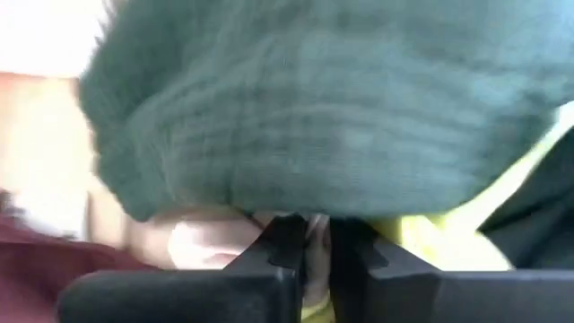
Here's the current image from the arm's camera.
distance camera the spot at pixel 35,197 The spot at pixel 35,197 sits about 149 millimetres away.
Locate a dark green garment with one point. 341,117
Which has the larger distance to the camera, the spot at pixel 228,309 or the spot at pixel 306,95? The spot at pixel 306,95 is the more distant one.
